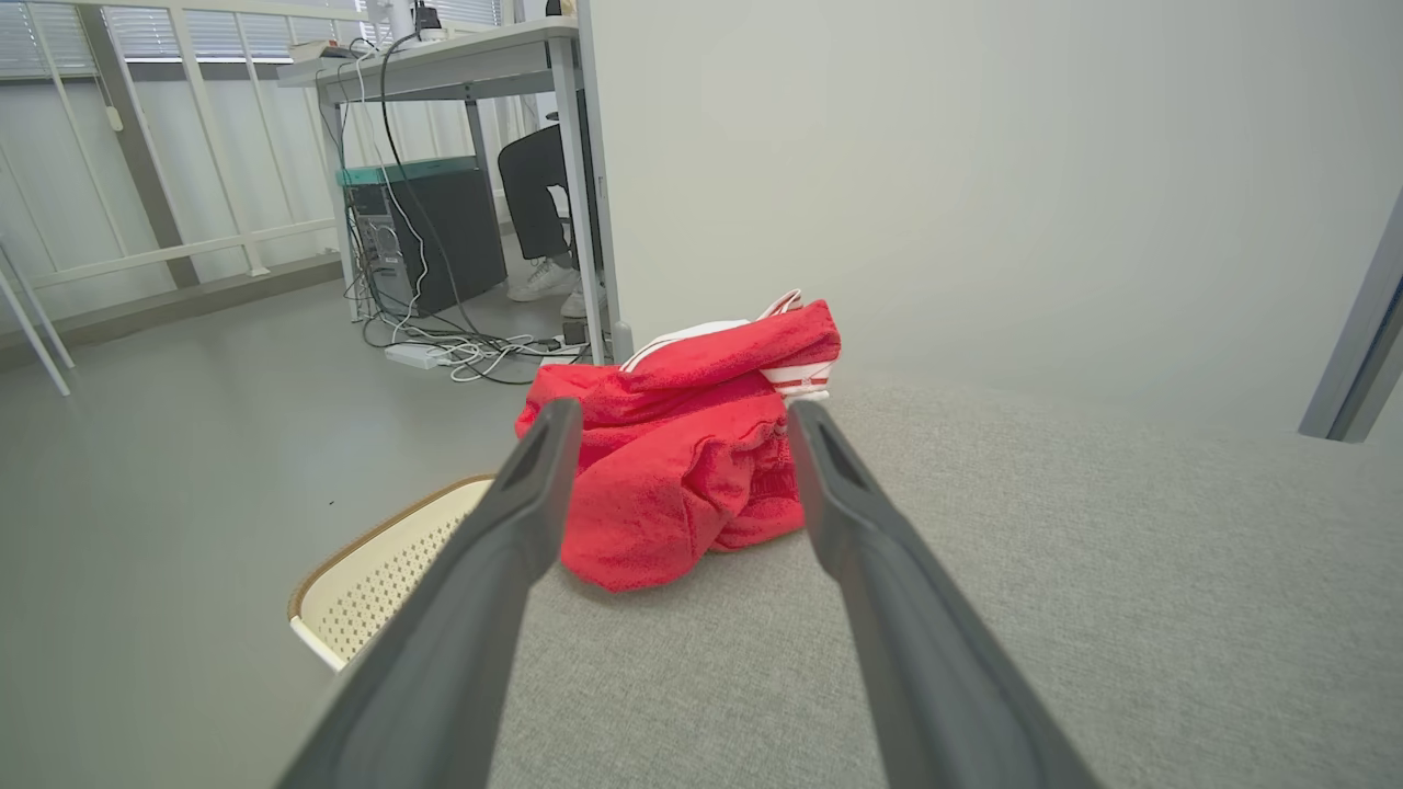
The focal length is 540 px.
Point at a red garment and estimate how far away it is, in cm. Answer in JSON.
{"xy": [684, 478], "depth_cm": 24.9}
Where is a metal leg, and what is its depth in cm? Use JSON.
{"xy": [562, 53], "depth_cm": 91.2}
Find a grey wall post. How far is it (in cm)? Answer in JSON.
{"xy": [168, 217], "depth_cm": 189.4}
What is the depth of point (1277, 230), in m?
0.53
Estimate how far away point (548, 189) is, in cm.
171.9
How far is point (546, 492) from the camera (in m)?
0.08
